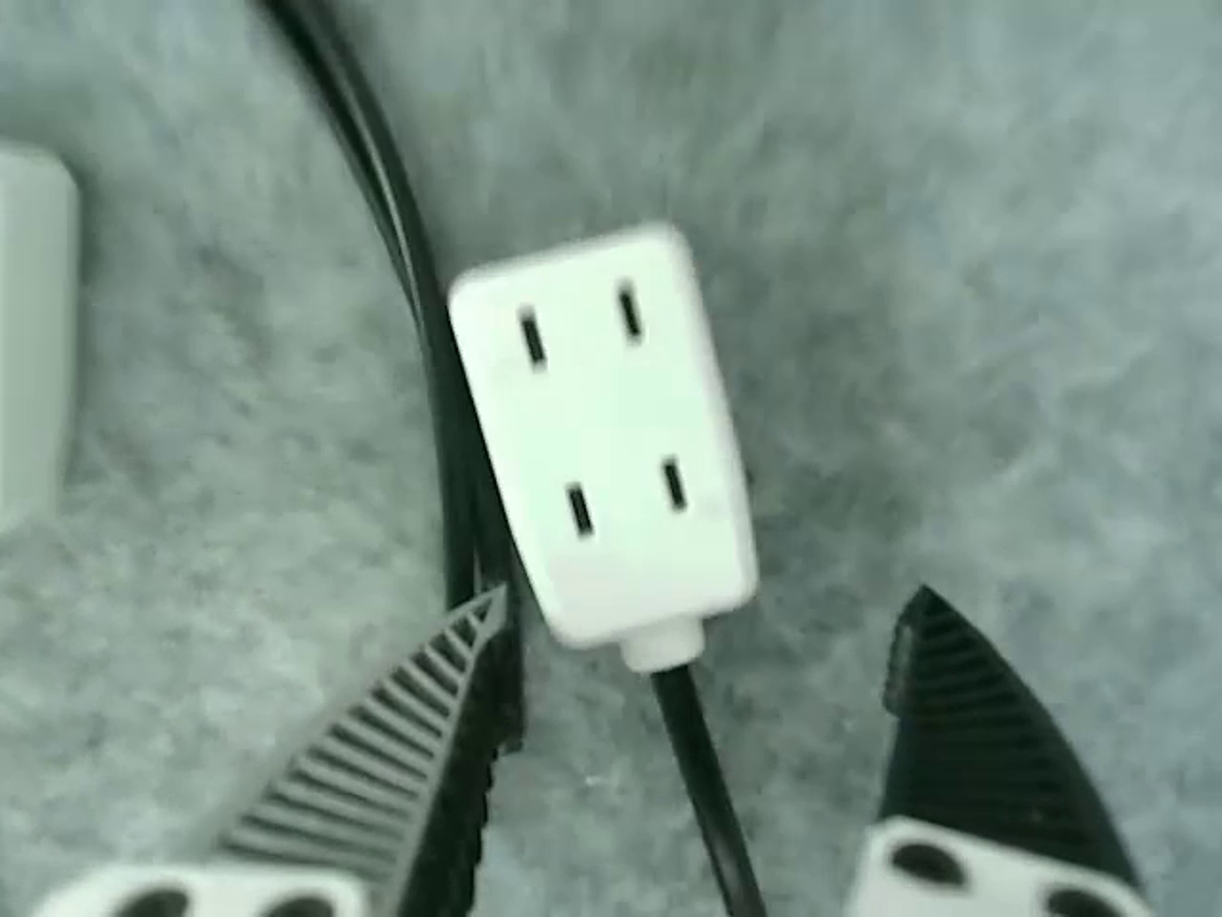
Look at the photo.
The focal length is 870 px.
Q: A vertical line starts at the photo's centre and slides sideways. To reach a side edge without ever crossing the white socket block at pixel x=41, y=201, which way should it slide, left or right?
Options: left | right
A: right
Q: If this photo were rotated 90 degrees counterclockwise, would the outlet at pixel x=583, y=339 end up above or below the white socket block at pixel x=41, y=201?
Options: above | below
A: above
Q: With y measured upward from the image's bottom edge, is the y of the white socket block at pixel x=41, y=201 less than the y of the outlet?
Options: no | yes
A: no
